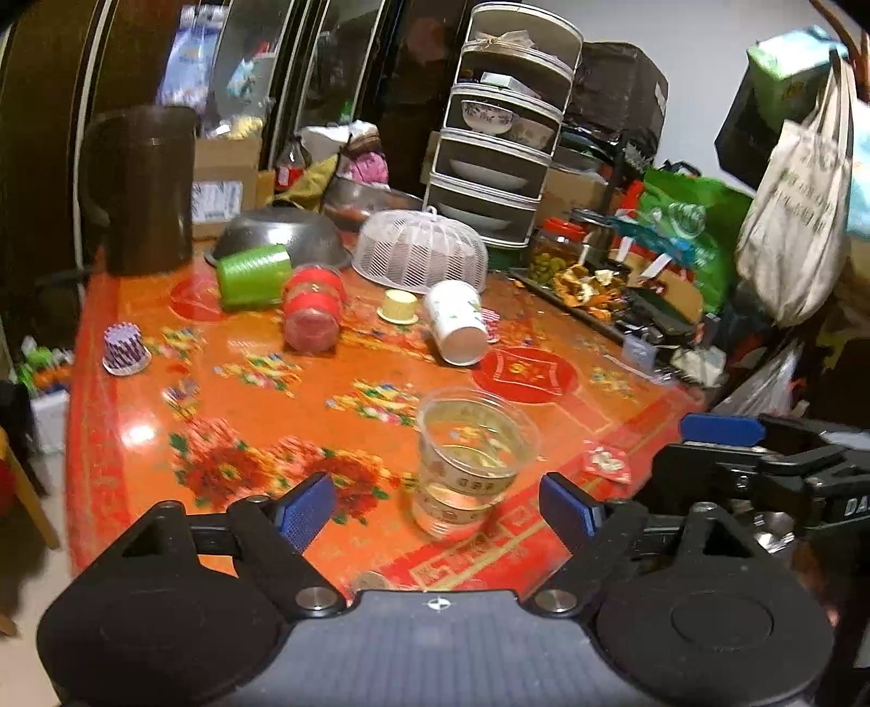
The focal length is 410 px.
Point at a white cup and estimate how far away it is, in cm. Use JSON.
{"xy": [451, 303], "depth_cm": 43.0}
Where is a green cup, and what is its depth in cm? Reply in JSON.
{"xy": [252, 278], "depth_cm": 41.9}
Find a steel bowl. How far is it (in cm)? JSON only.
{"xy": [309, 236], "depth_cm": 58.6}
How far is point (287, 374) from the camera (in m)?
0.361
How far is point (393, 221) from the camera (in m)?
0.602
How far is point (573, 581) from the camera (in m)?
0.064
